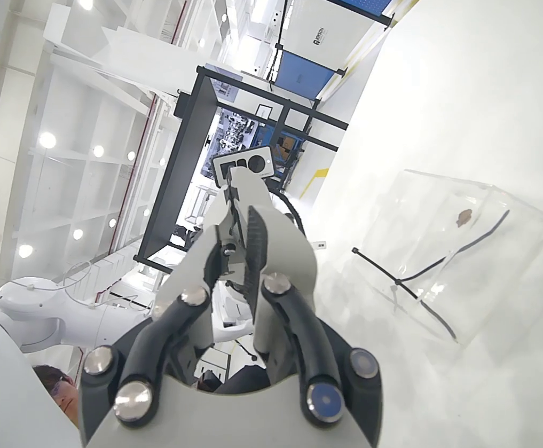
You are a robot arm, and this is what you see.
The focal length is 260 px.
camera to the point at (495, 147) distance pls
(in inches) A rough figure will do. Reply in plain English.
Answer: The depth of the point at (495, 147) is 8 inches.
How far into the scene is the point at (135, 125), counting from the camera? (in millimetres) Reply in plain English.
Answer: In camera coordinates, the point at (135, 125) has a depth of 3653 millimetres.
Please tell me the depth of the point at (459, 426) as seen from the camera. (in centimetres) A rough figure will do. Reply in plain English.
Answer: Looking through the camera, the point at (459, 426) is about 15 centimetres away.
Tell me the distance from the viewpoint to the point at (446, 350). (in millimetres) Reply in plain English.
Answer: The point at (446, 350) is at a depth of 176 millimetres.
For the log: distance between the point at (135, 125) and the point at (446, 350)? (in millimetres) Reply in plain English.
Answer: The estimated distance from the point at (446, 350) to the point at (135, 125) is 4403 millimetres.
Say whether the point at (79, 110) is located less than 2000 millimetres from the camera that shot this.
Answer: nope
